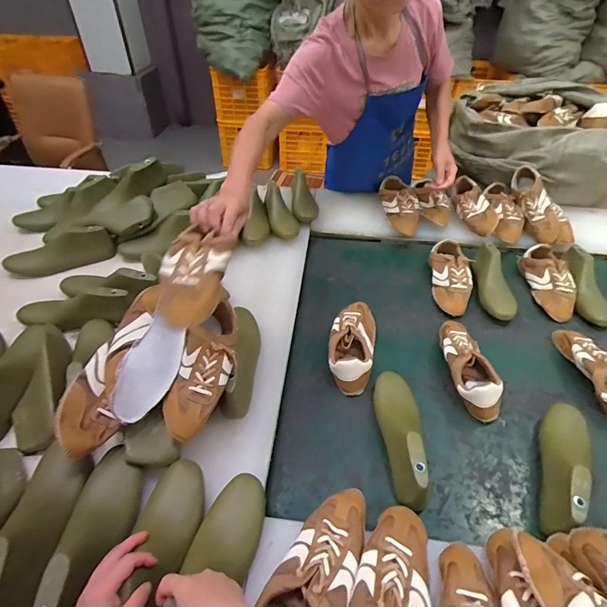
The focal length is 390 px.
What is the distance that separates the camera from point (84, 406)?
605 mm

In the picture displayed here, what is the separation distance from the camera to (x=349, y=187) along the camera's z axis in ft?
4.411

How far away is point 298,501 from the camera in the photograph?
0.658m

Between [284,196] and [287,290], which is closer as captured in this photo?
[287,290]

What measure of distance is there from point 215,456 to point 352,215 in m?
0.890

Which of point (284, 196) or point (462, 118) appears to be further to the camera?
point (462, 118)

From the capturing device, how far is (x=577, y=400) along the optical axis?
31.79 inches

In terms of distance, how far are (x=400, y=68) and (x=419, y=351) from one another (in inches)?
27.95

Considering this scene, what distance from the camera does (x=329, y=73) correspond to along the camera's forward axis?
3.044 ft

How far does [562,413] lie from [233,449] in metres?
0.631

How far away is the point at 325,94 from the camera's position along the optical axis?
0.943m

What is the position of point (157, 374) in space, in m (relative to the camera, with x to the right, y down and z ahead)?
(-0.233, 0.114, 0.619)

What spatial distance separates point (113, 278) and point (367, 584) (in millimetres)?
726

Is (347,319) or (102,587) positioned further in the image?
(347,319)

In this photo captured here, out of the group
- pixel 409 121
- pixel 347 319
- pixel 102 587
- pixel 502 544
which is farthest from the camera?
pixel 409 121

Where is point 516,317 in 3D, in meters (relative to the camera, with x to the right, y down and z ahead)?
(0.545, 0.035, 0.990)

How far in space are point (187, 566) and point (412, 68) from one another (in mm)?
1143

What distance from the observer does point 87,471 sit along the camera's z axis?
0.625 m

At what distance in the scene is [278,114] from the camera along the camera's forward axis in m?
0.905

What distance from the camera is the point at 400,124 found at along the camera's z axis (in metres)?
1.144

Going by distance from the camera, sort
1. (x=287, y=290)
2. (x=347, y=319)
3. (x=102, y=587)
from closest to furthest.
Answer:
(x=102, y=587) < (x=347, y=319) < (x=287, y=290)

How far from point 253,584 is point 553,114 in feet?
5.397

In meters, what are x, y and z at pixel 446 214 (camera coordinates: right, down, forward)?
(0.435, -0.270, 1.178)
